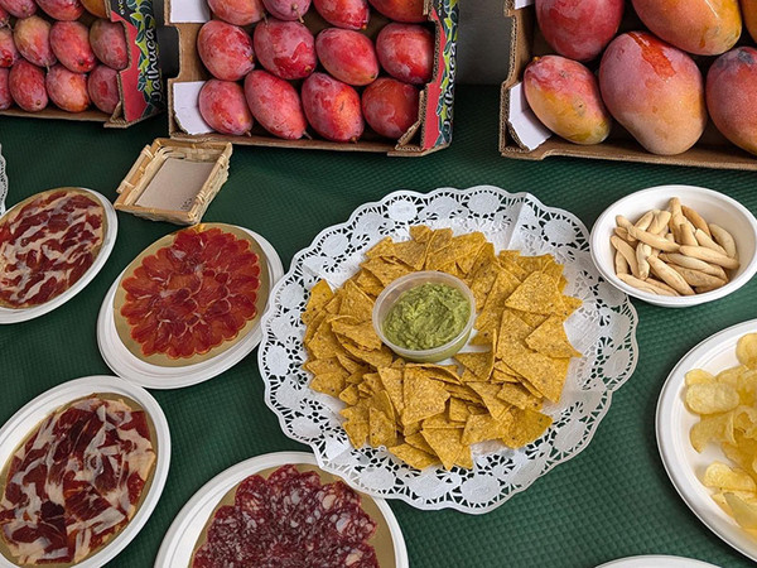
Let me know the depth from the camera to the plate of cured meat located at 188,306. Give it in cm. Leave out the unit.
96.7
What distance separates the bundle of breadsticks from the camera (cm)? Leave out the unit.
82.0
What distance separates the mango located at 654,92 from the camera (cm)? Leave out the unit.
85.5
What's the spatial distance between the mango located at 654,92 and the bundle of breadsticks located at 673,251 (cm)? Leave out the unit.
15.8
